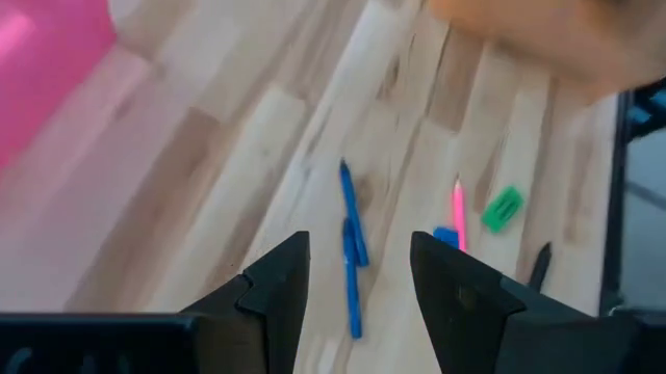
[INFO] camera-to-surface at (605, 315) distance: 315 mm
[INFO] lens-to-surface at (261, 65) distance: 291 mm
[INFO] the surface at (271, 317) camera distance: 59 mm
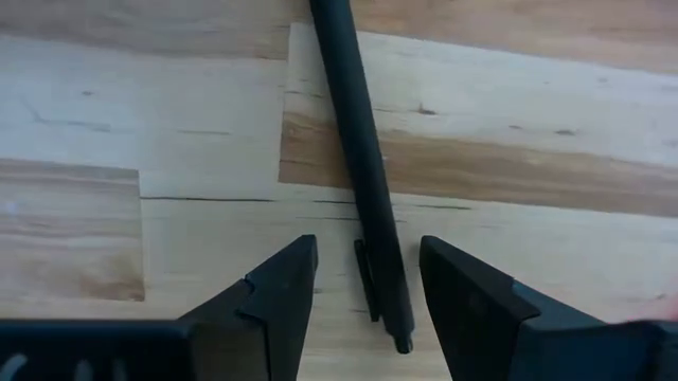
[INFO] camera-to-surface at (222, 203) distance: 100 mm
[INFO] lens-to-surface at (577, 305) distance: 118 mm
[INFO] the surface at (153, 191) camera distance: 97 mm
